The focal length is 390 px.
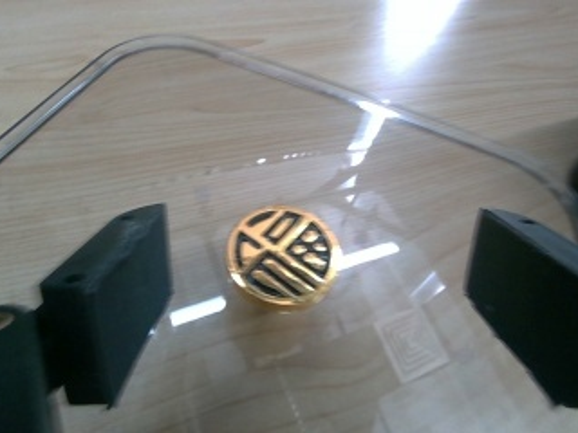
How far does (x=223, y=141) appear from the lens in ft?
0.591

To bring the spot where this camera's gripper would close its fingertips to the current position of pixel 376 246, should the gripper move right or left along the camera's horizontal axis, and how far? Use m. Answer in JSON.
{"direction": "right", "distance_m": 0.028}

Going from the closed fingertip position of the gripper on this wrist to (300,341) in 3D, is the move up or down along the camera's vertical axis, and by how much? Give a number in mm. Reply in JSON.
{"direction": "down", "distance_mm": 35}

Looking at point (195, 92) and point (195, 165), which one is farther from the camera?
point (195, 92)

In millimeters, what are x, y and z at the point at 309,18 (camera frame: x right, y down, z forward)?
(14, -129, 256)

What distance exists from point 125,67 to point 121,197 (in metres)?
0.085

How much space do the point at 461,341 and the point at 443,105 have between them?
0.454ft

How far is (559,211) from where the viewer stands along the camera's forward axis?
189 mm

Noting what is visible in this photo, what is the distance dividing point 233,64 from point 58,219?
12.4 centimetres

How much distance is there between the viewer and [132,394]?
116 millimetres

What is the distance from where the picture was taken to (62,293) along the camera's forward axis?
0.062 m

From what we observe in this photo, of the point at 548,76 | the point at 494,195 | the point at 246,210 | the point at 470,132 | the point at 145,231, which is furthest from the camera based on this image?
the point at 548,76

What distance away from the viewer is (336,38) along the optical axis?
0.812 ft

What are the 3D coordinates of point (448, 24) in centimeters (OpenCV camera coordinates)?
(11.5, -13.9, 28.2)

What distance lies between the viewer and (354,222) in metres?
0.165

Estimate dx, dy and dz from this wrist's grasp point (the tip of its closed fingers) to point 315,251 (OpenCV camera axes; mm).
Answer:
(0, 3, 1)

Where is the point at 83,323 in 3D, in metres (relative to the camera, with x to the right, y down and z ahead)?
(-0.033, 0.017, 0.063)

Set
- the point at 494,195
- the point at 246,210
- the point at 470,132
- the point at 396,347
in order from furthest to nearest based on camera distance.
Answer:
the point at 470,132
the point at 494,195
the point at 246,210
the point at 396,347

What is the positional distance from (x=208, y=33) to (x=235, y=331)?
17.9 centimetres

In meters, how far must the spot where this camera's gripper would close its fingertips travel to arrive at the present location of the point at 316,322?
0.038

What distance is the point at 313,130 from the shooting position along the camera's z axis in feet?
0.636

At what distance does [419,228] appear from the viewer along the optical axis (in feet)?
0.555

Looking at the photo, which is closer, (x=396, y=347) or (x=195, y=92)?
(x=396, y=347)

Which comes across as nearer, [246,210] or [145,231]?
[145,231]

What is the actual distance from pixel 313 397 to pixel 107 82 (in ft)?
0.563

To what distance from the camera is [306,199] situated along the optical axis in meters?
0.168

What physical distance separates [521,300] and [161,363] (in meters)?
0.101
